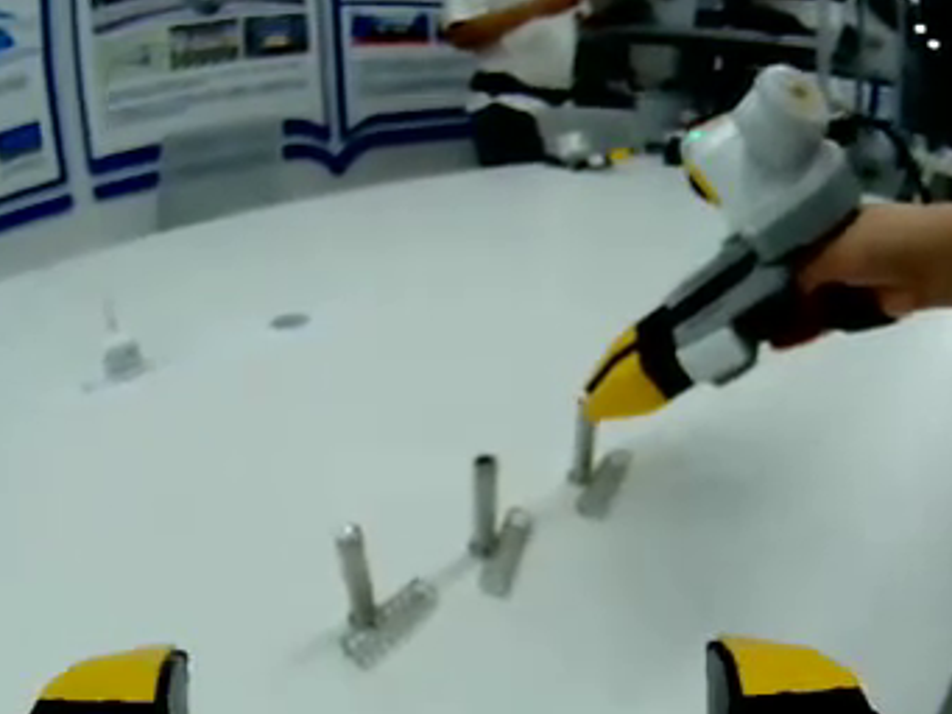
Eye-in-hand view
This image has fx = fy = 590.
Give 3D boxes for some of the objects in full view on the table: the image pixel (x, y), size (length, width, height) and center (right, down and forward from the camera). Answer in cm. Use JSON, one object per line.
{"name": "silver metal cylinder", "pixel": [350, 545], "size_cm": [1.1, 0.7, 5.8], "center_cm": [-5.0, 10.1, 24.1]}
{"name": "silver metal cylinder", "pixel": [484, 492], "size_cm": [1.1, 0.5, 5.6], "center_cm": [0.5, 7.8, 28.6]}

